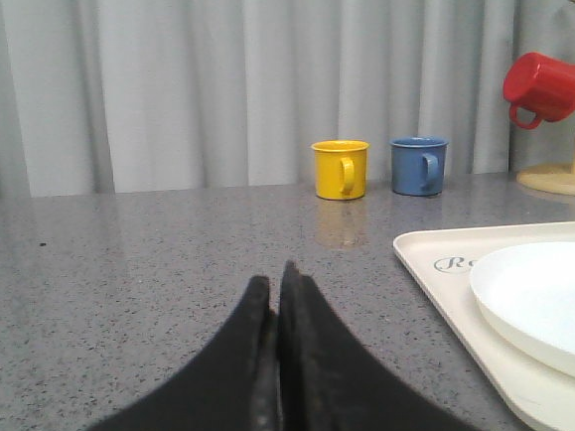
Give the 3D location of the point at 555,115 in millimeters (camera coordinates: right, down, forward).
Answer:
(344, -128, 630)

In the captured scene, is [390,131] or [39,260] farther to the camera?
[390,131]

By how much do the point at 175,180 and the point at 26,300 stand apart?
0.359 m

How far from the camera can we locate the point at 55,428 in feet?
0.831

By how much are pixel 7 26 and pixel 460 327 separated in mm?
668

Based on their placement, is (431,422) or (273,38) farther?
(273,38)

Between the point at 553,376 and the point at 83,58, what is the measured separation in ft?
2.206

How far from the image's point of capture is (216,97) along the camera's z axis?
71.7 cm

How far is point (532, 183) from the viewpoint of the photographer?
0.666 meters

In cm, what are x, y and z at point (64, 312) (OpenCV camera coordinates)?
(-17.0, 7.3, 37.4)

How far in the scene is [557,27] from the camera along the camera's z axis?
2.319 feet

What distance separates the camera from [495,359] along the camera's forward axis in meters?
0.290

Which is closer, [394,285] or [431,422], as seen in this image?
[431,422]

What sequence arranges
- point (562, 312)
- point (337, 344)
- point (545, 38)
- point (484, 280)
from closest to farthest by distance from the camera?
point (337, 344) < point (562, 312) < point (484, 280) < point (545, 38)

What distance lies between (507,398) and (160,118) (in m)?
0.591

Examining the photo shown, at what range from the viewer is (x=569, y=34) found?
70.7cm

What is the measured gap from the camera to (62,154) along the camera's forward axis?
70.7 centimetres

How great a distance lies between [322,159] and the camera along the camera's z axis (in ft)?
2.092

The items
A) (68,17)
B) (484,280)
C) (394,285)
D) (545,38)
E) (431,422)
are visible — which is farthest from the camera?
(545,38)

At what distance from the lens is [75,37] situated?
0.670 meters

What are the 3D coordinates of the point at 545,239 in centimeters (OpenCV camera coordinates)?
(24.5, 2.3, 46.8)

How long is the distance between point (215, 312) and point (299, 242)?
157mm

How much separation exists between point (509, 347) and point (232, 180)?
518mm
